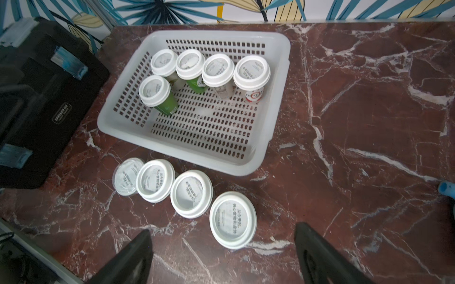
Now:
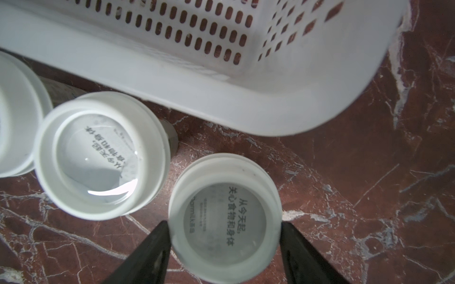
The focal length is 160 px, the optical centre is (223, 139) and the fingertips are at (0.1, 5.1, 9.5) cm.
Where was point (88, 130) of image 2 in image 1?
[186, 182]
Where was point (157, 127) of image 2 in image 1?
[209, 181]
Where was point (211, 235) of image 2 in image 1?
[227, 227]
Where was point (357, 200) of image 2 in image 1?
[323, 233]
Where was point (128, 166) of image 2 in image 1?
[197, 197]
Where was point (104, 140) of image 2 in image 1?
[190, 186]
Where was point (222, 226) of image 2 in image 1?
[231, 223]
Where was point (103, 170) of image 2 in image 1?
[186, 200]
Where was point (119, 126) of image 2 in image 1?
[197, 180]
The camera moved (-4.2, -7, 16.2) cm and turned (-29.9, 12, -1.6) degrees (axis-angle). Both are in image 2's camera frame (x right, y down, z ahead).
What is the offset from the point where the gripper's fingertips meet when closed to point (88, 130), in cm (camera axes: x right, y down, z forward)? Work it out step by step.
Same point in image 1: (186, 182)
Lens distortion: small
Corrected for the turn = (186, 182) rotated by (29.9, -12, 1.6) degrees = (148, 95)
Disparity in x = 148 - 88 = 60 px
Pixels from centre = 148 - 223 = -75 px
Depth = (focal length · move right - pixels from centre · move ahead) / disparity = (160 · (-4.2) - (-75) · 16.2) / 60 = (-672 - (-1215)) / 60 = 543 / 60 = 9.1 cm
Right of the camera = (x - centre x) · depth / focal length = (88 - 223) · 9.1 / 160 = -7.7 cm
Down from the camera = (y - centre y) · depth / focal length = (130 - 139) · 9.1 / 160 = -0.5 cm
Offset = (right, down, depth) - fingertips = (-7.7, -0.5, 9.1) - (0.1, 5.1, 9.5) = (-7.8, -5.6, -0.4) cm
Would closing now pinch that exact spot? no
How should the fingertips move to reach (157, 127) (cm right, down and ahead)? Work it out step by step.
Same point in image 1: (209, 181)
Lens distortion: small, but non-square pixels can throw off triangulation
Depth by eye ≈ 9.6 cm
Right of the camera = (x - centre x) · depth / focal length = (157 - 223) · 9.6 / 160 = -4.0 cm
Down from the camera = (y - centre y) · depth / focal length = (127 - 139) · 9.6 / 160 = -0.7 cm
Offset = (right, down, depth) - fingertips = (-4.0, -0.7, 9.6) - (0.1, 5.1, 9.5) = (-4.1, -5.8, 0.1) cm
Would closing now pinch that exact spot? no
